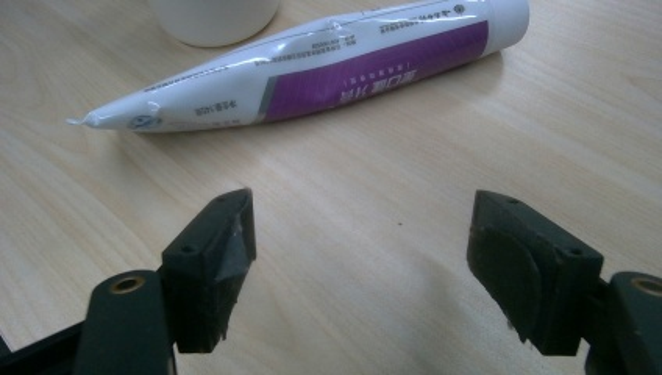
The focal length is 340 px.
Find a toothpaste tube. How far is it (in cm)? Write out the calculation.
Position in the image: (341, 58)
Opposite edges: (290, 30), (311, 112)
Apparent size = sqrt((311 - 290)**2 + (112 - 30)**2) = 85 px
Actual size ~ 3.5 cm
Depth = focal length * actual size / apparent size = 340 * 3.5 / 85 = 14.0 cm
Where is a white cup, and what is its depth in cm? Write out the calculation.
Position in the image: (205, 22)
Opposite edges: (160, 23), (267, 23)
Apparent size = 267 - 160 = 107 px
Actual size ~ 5.7 cm
Depth = focal length * actual size / apparent size = 340 * 5.7 / 107 = 18.1 cm
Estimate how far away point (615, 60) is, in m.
0.17
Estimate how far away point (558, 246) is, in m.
0.06
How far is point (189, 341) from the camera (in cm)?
6.9
